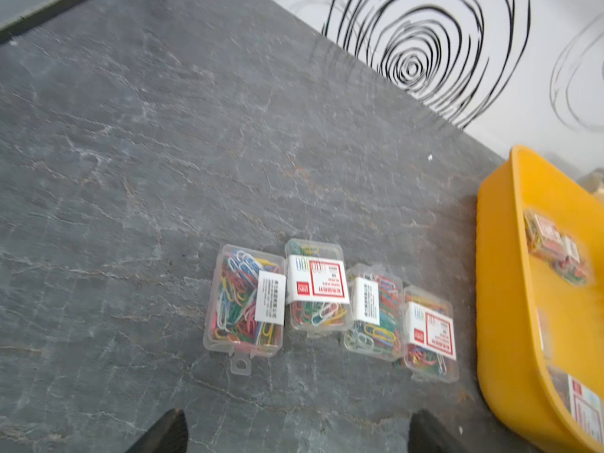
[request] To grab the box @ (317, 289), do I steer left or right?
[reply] Right.
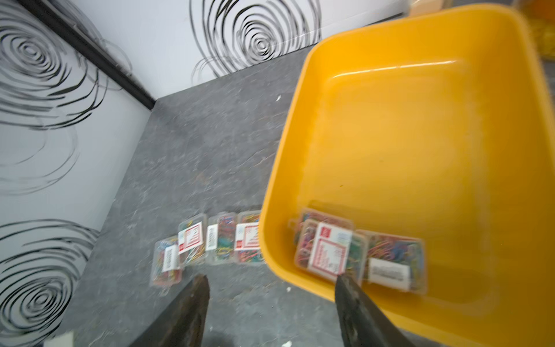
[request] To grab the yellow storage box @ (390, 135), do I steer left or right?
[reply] Right.
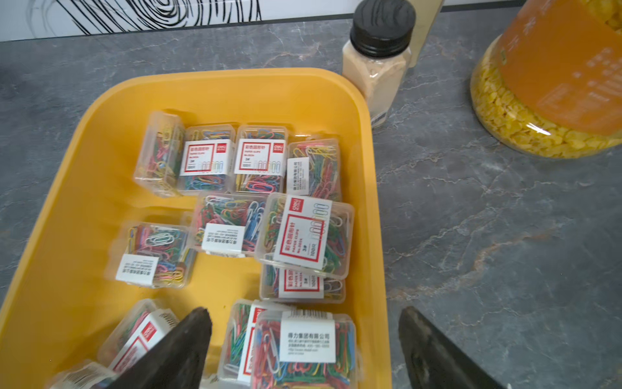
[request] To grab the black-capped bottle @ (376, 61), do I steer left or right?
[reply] Right.
